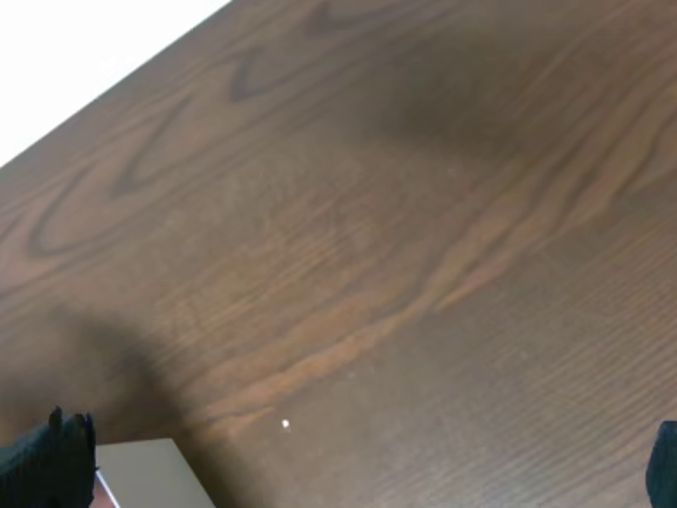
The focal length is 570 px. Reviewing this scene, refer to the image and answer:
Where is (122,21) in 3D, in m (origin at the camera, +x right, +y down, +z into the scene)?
(-0.194, -0.210, 0.521)

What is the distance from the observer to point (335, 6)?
0.50 metres

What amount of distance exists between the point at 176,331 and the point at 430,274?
0.700 ft

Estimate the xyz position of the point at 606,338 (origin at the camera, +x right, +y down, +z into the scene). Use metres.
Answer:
(0.175, 0.055, 0.358)

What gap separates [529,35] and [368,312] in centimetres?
24.7

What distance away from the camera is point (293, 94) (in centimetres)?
48.8

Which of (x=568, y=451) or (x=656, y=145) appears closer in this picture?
(x=568, y=451)

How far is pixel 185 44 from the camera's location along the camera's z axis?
0.54 metres

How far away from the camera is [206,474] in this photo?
1.407 feet

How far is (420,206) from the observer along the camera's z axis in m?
0.42

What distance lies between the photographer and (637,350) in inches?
13.80

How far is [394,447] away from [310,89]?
296mm

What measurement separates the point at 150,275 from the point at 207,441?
14.9 cm

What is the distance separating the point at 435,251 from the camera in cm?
41.1

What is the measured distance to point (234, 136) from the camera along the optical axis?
19.57 inches

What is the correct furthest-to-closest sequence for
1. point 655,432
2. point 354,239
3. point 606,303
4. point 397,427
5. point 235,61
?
point 235,61, point 354,239, point 397,427, point 606,303, point 655,432

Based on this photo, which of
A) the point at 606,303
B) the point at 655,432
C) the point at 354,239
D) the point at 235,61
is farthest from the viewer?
the point at 235,61

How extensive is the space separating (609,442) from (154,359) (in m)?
0.35

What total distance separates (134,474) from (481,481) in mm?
225

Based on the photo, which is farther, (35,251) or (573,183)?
(35,251)

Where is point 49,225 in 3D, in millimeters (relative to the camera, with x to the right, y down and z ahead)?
(-270, -27, 542)

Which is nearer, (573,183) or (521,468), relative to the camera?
(521,468)

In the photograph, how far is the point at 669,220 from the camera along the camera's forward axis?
0.36 meters
